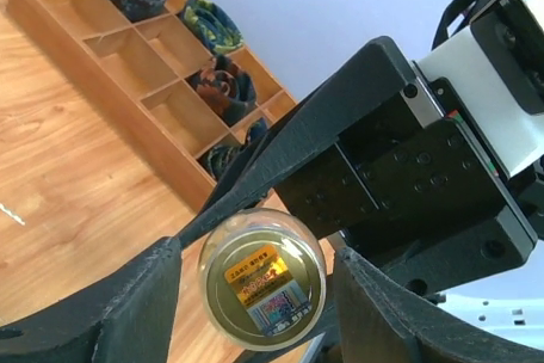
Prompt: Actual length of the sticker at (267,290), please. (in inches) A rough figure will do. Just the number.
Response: 1

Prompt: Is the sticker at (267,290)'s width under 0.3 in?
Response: no

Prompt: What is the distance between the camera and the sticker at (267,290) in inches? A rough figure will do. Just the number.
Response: 6

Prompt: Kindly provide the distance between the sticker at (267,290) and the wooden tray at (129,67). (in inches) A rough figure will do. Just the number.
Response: 19

